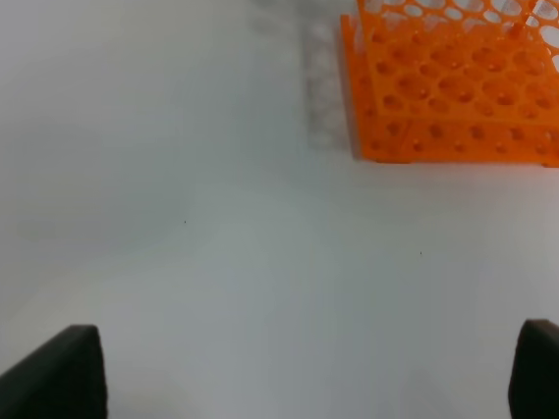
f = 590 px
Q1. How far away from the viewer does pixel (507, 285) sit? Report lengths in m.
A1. 0.444 m.

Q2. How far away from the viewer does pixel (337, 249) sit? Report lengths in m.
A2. 0.438 m.

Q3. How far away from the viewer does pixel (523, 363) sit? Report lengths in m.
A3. 0.118 m.

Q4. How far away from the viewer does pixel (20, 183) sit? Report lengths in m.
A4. 0.428 m.

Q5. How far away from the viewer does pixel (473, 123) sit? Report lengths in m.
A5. 0.462 m.

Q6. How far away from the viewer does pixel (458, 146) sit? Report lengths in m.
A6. 0.502 m.

